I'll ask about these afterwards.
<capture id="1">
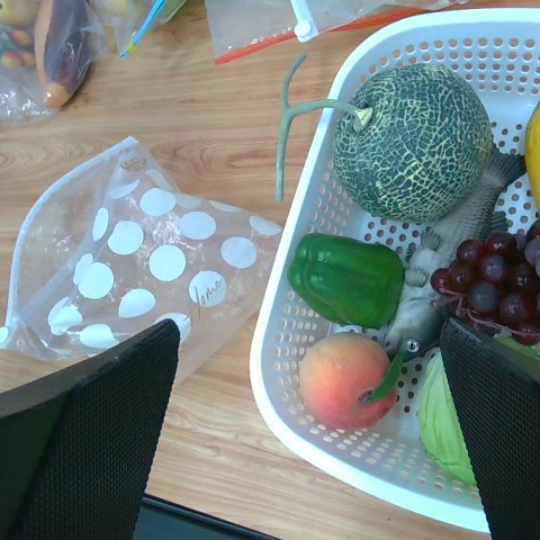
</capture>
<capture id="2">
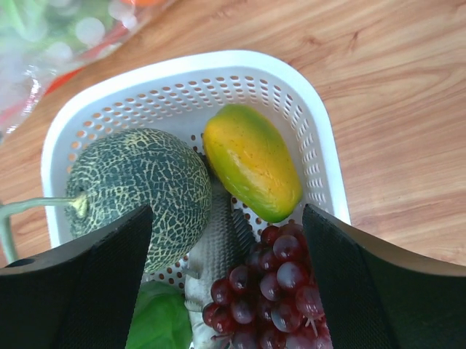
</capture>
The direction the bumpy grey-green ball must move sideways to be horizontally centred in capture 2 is right.
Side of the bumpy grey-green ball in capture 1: right.
